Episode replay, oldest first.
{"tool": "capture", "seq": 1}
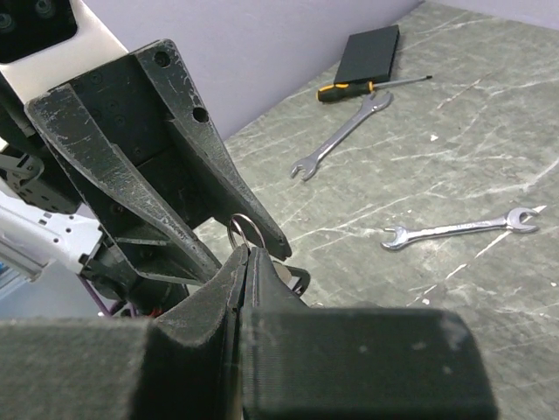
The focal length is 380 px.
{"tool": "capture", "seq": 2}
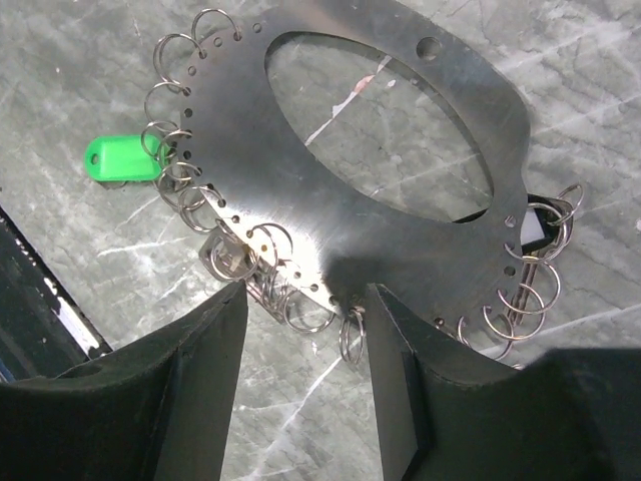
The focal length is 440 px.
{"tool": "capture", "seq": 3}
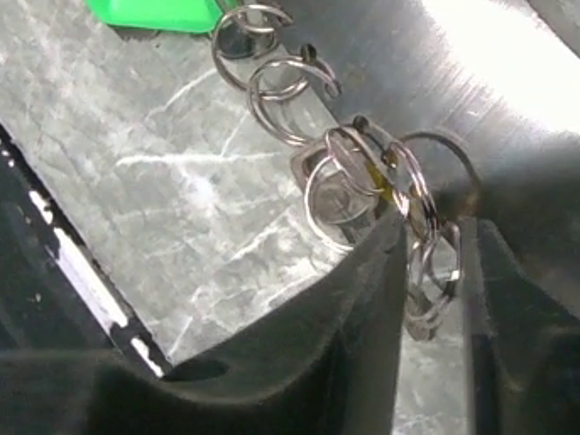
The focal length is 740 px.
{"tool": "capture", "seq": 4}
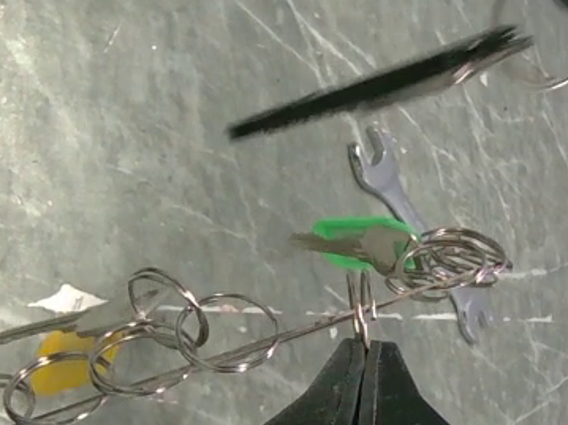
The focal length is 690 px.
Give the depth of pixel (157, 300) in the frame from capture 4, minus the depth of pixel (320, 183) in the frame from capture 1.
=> -12.9 inches.
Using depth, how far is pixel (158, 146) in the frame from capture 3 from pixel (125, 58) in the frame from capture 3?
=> 0.9 inches.
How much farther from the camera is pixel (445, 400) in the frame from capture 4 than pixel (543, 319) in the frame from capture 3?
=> 12.9 inches.
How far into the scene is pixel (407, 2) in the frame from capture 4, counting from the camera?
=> 17.3 inches.
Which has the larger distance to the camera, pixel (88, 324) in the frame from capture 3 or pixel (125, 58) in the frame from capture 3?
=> Pixel (88, 324) in the frame from capture 3.
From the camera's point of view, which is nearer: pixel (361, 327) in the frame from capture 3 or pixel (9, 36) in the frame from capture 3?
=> Pixel (361, 327) in the frame from capture 3.
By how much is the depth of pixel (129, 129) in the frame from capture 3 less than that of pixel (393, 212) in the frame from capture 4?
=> 7.4 inches.
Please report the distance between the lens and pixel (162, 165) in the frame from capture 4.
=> 11.3 inches.
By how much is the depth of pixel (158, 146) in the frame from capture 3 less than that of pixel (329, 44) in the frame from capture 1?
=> 23.4 inches.
